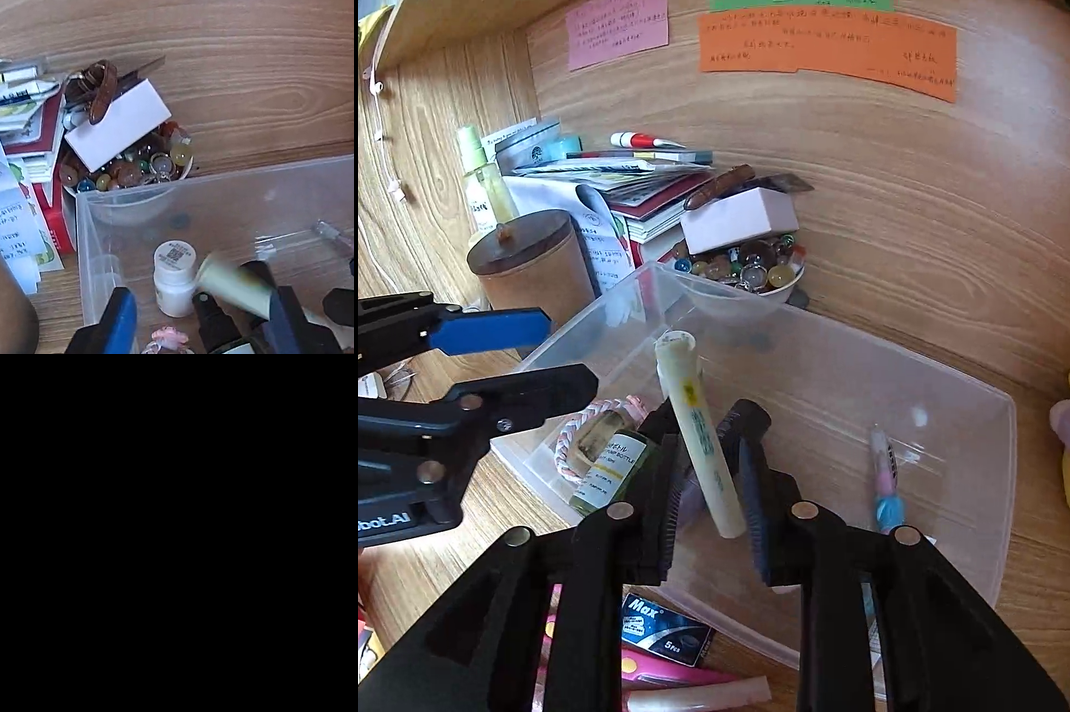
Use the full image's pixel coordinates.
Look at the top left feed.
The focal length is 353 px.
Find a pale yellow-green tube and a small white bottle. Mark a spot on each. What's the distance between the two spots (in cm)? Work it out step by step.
Pale yellow-green tube: at (233, 287), depth ≈ 20.1 cm
Small white bottle: at (174, 276), depth ≈ 19.9 cm
Gap across the image ≈ 3.5 cm
Depth gap = 20.1 − 19.9 = 0.2 cm
Straight-line distance = √(gap across the image² + depth gap²) = √(3.5² + 0.2²) = 3.5 cm
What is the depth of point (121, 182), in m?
0.25
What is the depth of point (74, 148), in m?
0.23
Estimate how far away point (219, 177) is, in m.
0.23
